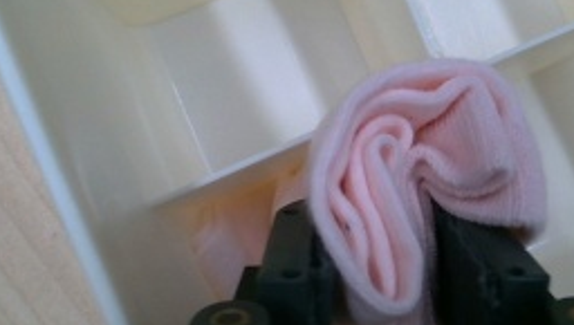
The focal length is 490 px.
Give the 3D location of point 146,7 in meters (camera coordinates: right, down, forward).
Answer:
(-0.037, -0.042, 0.140)

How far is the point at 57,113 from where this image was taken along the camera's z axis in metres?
0.077

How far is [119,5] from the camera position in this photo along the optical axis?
135 mm

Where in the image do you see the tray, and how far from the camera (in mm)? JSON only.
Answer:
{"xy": [86, 149], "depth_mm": 83}

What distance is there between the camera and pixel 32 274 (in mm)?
146

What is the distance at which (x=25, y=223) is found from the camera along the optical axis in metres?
0.148

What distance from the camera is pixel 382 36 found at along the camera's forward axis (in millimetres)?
126

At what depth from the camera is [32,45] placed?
8.0 cm

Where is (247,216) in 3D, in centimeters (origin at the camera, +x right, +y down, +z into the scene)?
(-1.1, 1.5, 13.9)

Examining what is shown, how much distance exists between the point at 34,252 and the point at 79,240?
0.092m

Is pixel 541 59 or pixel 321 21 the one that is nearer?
pixel 541 59

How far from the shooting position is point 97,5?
5.07 inches

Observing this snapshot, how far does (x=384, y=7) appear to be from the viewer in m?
0.116

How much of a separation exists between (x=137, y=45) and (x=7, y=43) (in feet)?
0.253

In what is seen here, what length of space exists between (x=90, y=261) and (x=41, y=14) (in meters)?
0.047

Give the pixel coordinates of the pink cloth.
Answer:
(424, 171)
